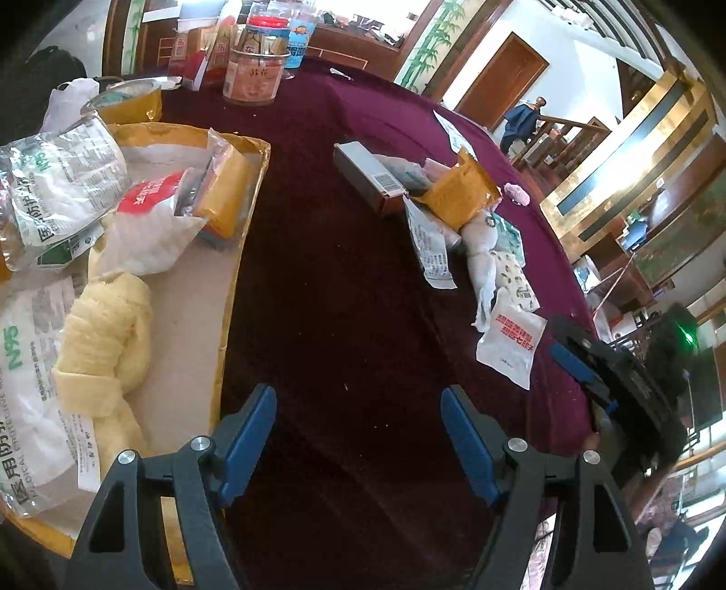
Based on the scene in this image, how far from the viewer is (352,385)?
0.169m

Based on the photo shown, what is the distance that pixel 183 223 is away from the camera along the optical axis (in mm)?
120

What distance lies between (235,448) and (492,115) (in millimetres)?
5107

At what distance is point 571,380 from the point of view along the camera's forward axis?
27.4 cm

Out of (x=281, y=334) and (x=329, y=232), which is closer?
(x=281, y=334)

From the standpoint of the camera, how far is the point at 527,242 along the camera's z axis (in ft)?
1.278

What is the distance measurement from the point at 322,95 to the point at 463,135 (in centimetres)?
38.3

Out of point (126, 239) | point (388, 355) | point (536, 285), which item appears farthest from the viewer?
point (536, 285)

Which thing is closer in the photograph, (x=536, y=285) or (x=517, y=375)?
(x=517, y=375)

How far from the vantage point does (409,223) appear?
0.698 feet

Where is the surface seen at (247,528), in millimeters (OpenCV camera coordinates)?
(-59, 114, 105)

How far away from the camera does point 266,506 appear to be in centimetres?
11.6

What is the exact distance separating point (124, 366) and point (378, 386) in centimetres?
14.8

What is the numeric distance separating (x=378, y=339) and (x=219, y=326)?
0.105 m

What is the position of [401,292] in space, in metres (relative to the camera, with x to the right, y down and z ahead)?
(0.034, -0.016, 0.222)

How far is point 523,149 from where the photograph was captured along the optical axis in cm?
246.2

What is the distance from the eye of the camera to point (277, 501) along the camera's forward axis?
120mm

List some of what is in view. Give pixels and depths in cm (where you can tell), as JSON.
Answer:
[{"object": "gold-rimmed tray", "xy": [236, 267]}, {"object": "knotted yellow towel", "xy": [106, 344]}, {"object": "red label", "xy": [154, 194], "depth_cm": 11.7}, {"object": "grey carton", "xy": [367, 177], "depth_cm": 23.6}, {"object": "yellow box lid", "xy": [458, 195], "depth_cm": 25.1}]
